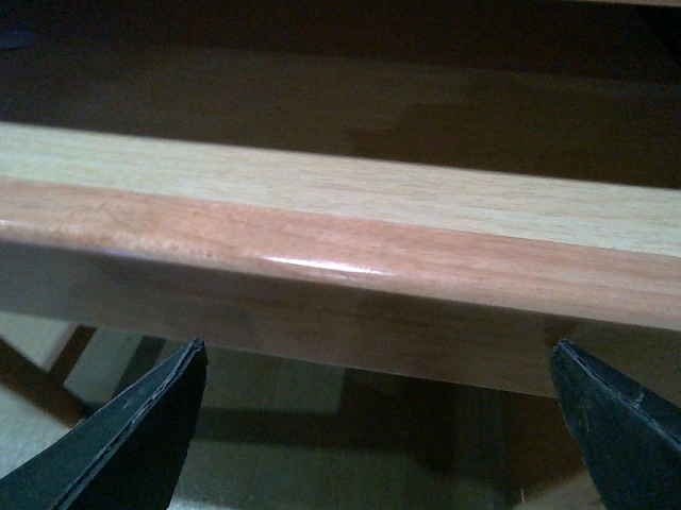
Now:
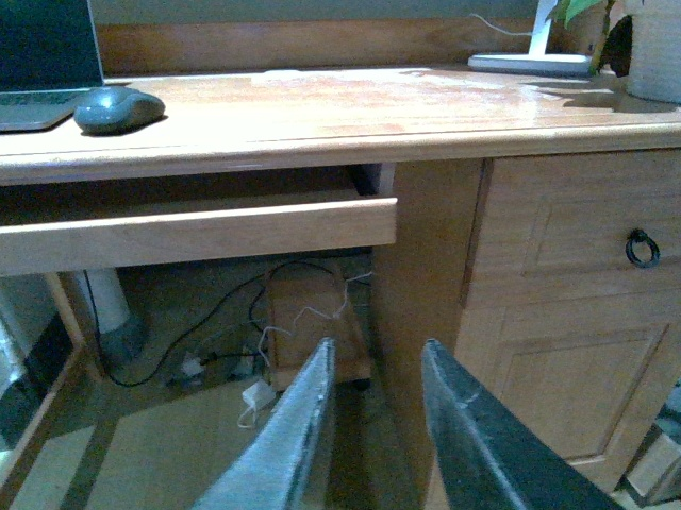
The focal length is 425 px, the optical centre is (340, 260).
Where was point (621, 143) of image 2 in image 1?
out of view
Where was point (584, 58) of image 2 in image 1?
out of view
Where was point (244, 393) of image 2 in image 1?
hidden
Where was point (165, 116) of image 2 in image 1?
out of view
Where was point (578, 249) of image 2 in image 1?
out of view
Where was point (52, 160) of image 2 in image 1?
out of view
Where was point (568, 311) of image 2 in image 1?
out of view
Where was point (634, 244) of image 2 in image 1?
out of view
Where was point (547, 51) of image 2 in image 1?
out of view
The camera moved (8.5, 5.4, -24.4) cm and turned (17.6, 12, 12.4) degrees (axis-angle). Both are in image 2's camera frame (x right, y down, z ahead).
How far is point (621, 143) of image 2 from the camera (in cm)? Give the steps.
Match in image 1: out of view, so can't triangulate
Depth by eye ≈ 41.8 cm
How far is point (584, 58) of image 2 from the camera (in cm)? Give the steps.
Match in image 1: out of view, so can't triangulate
Depth by eye ≈ 68.6 cm
